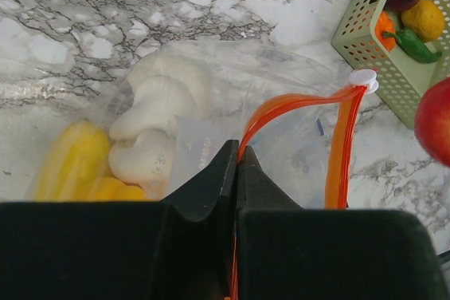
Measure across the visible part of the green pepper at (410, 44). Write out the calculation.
Physical size ≈ 3.3 cm
Opposite edges: (405, 52), (417, 37)
Size in the image = √((417 − 405)² + (52 − 37)²) = 19 px
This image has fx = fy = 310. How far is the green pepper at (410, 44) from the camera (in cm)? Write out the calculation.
Depth = focal length × physical size ÷ size in the image = 310 × 3.3 ÷ 19 = 53.8 cm
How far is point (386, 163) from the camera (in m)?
0.569
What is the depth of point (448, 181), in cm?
69.4
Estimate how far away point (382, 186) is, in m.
0.564
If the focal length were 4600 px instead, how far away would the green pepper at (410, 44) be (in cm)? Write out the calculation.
Depth = focal length × physical size ÷ size in the image = 4600 × 3.3 ÷ 19 = 798.9 cm
